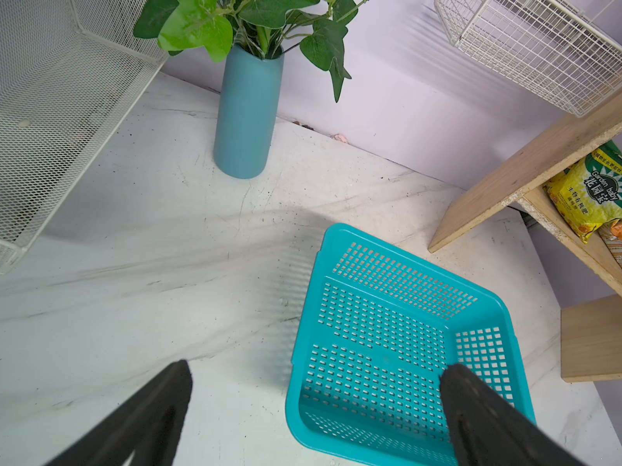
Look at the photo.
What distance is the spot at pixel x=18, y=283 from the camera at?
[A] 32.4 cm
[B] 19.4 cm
A

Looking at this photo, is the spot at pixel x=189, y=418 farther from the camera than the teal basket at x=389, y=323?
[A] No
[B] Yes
A

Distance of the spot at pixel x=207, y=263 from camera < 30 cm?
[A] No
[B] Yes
A

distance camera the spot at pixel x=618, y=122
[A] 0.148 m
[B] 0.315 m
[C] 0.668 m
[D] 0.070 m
B

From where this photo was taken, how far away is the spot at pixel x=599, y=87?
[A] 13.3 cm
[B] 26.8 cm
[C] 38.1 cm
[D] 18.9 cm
C

